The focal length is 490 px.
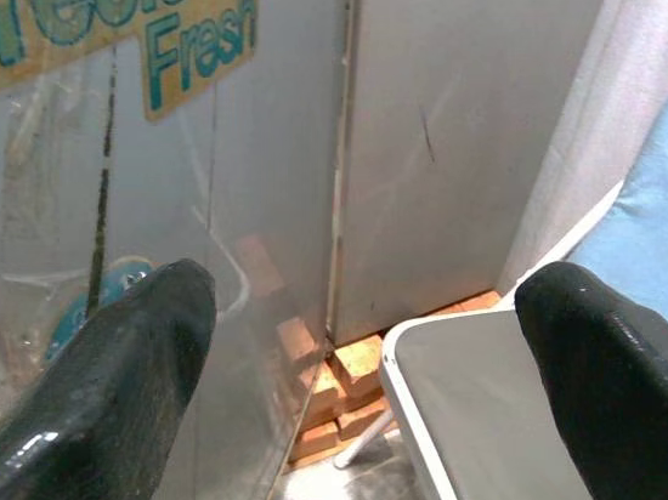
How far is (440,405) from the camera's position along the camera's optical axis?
55.3 centimetres

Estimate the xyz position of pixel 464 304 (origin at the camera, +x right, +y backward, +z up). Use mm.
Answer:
(262, -982, -108)

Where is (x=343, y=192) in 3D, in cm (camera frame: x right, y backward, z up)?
(1.2, -65.9, 7.8)

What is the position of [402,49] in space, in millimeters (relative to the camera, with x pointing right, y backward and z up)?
(80, -570, 233)

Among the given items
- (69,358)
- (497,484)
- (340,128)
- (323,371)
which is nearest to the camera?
(69,358)

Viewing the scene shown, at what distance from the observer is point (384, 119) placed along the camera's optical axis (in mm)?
621

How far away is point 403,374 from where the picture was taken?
58.9 centimetres

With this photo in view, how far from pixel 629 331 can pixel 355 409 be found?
0.894m

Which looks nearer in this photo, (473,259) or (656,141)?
(656,141)

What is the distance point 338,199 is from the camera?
66.6cm

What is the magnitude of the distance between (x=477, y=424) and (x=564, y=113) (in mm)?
542

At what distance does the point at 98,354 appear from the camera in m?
0.064

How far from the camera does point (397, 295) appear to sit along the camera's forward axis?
2.853 feet

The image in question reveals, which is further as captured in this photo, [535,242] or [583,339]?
[535,242]

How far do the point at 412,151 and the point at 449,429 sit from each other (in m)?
0.365

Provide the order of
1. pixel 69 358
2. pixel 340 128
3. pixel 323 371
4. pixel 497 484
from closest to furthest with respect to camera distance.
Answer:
pixel 69 358 → pixel 497 484 → pixel 340 128 → pixel 323 371

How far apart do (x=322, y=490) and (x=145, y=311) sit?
907 millimetres

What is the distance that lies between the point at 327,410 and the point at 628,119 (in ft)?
2.240

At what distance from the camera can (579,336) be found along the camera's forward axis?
0.081 m

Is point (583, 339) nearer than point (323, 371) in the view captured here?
Yes

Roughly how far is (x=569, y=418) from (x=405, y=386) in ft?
1.671

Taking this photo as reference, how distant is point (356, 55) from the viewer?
1.790 feet

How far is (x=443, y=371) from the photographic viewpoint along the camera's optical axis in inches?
23.30
